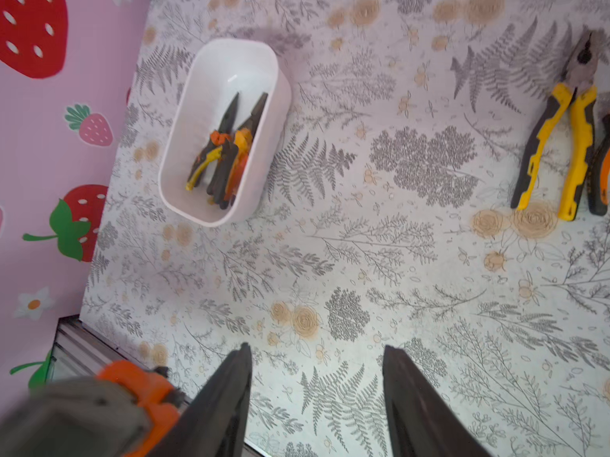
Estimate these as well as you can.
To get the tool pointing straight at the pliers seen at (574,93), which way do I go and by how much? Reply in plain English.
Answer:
Needs 25.4cm right and 7.3cm up to point at the pliers seen at (574,93).
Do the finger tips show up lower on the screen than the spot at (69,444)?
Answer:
No.
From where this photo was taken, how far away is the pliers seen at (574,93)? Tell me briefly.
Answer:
Depth: 26.0cm.
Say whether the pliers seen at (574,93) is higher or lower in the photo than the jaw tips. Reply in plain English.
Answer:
The pliers seen at (574,93) is higher in the photo.
